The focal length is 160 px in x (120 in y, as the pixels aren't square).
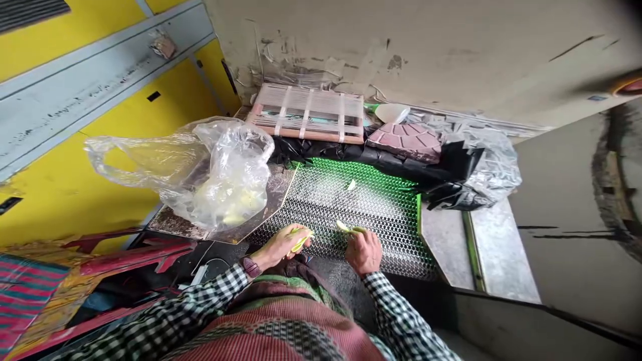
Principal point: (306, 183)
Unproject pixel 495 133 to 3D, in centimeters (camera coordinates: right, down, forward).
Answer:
(56.8, -20.0, 47.6)

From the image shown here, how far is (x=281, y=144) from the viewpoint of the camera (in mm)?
409

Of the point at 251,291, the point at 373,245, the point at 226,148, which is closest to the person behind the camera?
the point at 226,148

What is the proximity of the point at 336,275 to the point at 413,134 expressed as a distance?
4.175 feet

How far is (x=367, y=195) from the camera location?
542 millimetres

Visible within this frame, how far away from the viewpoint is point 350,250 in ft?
1.351

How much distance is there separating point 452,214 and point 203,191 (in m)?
0.702

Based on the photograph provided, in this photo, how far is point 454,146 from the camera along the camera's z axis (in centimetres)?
37.3

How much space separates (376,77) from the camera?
1.376ft

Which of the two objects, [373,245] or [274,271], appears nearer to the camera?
[373,245]

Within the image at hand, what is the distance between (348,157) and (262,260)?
36.1 centimetres

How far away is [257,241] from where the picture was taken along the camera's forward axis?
0.460 metres

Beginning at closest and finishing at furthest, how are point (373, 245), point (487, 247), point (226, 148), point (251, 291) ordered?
point (226, 148), point (251, 291), point (373, 245), point (487, 247)

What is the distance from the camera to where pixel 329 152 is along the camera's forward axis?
15.84 inches

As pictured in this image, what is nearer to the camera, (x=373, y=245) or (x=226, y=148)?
(x=226, y=148)

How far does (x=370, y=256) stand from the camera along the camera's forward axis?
37.6 cm

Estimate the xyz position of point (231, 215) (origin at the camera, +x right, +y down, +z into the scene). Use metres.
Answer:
(-0.187, 0.101, 0.387)

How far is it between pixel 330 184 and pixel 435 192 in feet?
1.025

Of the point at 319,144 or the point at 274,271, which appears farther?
the point at 274,271

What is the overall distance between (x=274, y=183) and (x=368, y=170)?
34.9 centimetres

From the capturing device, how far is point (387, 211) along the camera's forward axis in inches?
20.62

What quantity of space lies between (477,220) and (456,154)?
324mm

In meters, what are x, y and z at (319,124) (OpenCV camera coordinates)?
(0.032, -0.222, 0.444)
